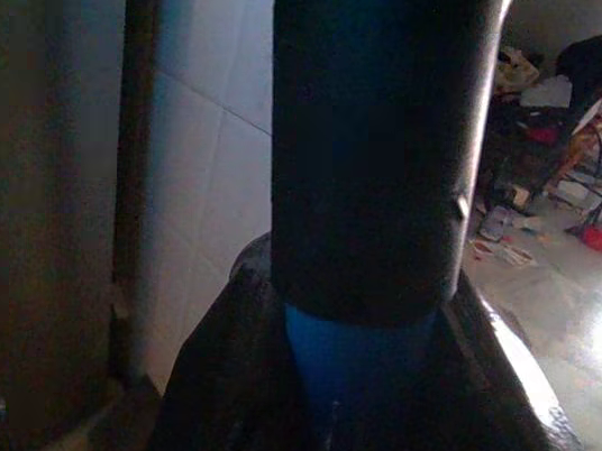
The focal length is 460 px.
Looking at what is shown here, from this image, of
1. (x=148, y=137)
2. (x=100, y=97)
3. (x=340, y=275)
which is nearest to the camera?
(x=340, y=275)

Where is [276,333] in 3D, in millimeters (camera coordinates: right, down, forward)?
(-3, 14, 61)

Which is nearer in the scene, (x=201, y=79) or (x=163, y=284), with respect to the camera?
(x=201, y=79)

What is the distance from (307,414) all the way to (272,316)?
1.5 cm

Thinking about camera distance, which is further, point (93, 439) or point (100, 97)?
point (93, 439)

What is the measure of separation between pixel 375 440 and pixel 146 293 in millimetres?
859

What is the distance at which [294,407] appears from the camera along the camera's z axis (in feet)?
0.21

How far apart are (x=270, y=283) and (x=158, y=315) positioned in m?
0.85

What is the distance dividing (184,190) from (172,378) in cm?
67.3

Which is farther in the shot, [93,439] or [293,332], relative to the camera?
[93,439]

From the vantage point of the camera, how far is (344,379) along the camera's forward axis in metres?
0.06

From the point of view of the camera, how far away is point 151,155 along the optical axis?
760 mm

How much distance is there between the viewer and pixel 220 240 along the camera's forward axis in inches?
26.44

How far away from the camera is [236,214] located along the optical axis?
63.3 centimetres

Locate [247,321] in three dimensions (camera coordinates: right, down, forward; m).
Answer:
(-0.007, 0.013, 0.060)

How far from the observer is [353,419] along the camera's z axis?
0.07 m

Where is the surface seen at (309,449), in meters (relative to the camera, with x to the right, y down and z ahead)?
(0.001, 0.032, 0.065)

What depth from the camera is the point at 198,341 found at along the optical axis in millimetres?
62

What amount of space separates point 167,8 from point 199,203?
28.2cm

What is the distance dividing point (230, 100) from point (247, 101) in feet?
0.11

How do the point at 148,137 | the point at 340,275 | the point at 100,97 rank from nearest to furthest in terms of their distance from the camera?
the point at 340,275 < the point at 100,97 < the point at 148,137

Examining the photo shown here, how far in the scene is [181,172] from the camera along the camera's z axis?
708 millimetres

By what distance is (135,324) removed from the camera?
923 mm
